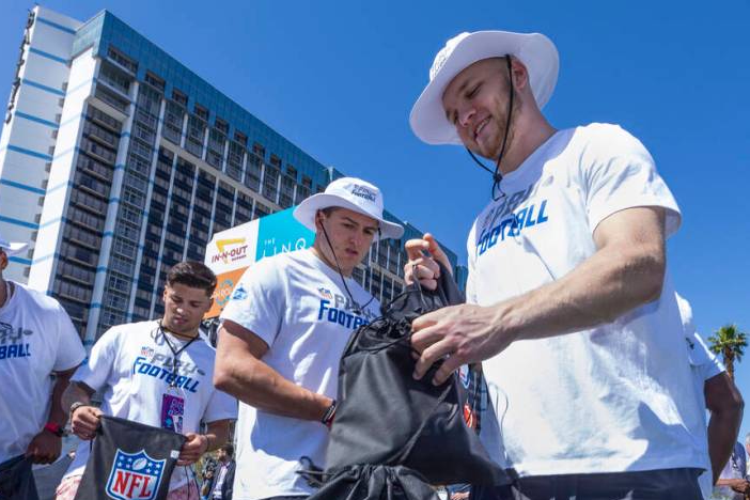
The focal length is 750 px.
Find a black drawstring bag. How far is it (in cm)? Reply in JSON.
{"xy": [406, 401], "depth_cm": 130.7}
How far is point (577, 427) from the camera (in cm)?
143.8
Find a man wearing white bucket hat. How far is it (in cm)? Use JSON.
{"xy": [572, 346], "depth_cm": 148.3}
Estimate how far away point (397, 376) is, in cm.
134.4
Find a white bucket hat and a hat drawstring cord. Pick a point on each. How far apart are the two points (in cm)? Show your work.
White bucket hat: at (470, 55), depth ≈ 169.1 cm
Hat drawstring cord: at (503, 146), depth ≈ 171.2 cm
Gap across the image ≈ 21.8 cm
Depth gap = 171.2 - 169.1 = 2.1 cm
Total distance = √(gap across the image² + depth gap²) = √(21.8² + 2.1²) = 21.9 cm
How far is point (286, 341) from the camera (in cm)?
217.7
